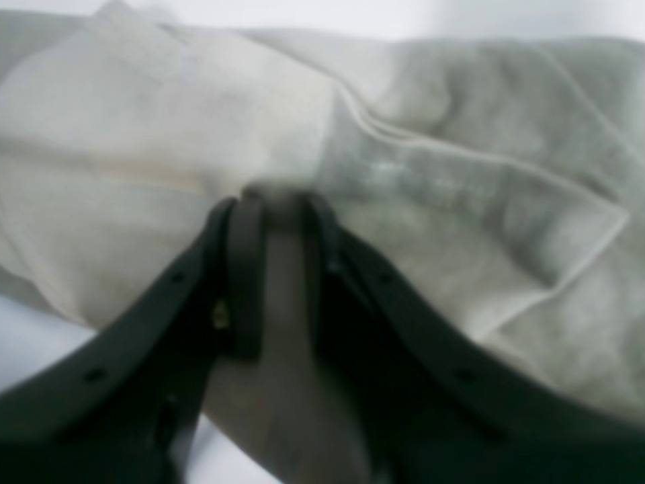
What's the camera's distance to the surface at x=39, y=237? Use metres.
About 0.136 metres.
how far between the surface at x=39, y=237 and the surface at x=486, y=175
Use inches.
Roughly 6.4 inches in a straight line.
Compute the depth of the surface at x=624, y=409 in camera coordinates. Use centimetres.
About 11.3 centimetres.
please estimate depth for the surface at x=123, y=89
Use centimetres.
Roughly 12.9 centimetres.
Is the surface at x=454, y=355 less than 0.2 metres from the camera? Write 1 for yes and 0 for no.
1
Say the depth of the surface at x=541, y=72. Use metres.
Depth: 0.113 metres.
